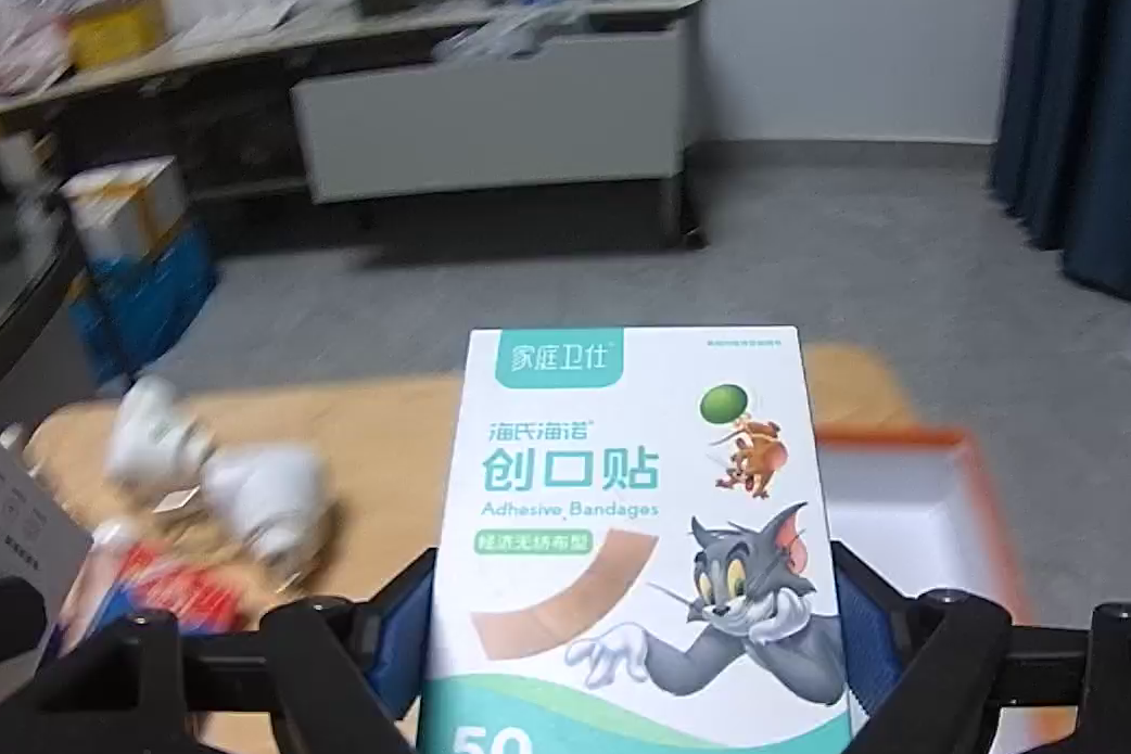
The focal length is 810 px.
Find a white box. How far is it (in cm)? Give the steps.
Location: (633, 598)
Edges: (437, 563), (831, 563)
Size in the image = 831 − 437 = 394 px
Actual size ≈ 6.1 cm
Depth = focal length × actual size / size in the image = 810 × 6.1 / 394 = 12.5 cm
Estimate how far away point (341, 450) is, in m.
0.438
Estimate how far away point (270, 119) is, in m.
1.322
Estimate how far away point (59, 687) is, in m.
0.065
